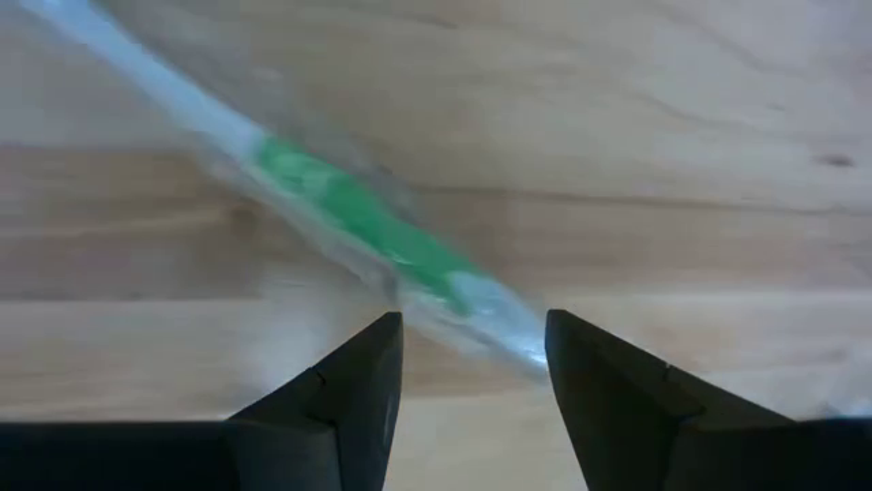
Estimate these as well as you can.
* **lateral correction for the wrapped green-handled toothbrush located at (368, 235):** 0.026 meters left
